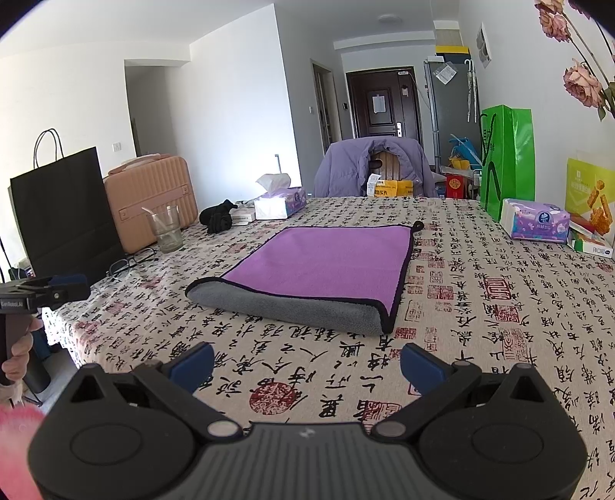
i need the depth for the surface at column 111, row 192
60.4 centimetres
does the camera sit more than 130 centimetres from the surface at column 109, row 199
No
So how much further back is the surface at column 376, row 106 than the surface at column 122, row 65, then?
231.4 centimetres
